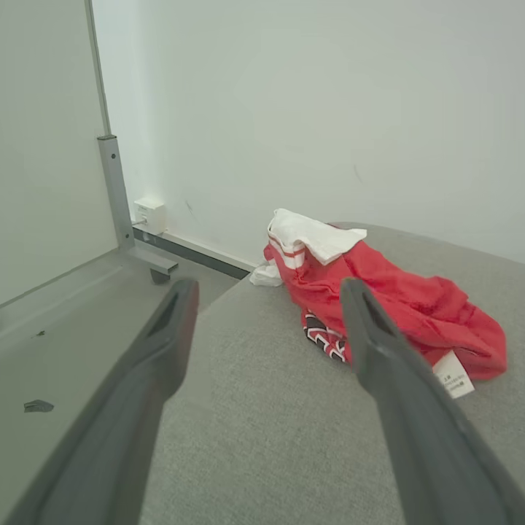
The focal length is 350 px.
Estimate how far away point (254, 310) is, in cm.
35.7
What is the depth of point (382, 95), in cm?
62.3
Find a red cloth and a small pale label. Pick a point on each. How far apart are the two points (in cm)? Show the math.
Red cloth: pixel (424, 325), depth ≈ 24.3 cm
Small pale label: pixel (450, 370), depth ≈ 24.6 cm
Difference across the image ≈ 3.8 cm
Depth difference = 24.6 - 24.3 = 0.3 cm
Distance = √(difference across the image² + depth difference²) = √(3.8² + 0.3²) = 3.8 cm
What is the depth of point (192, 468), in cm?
22.7
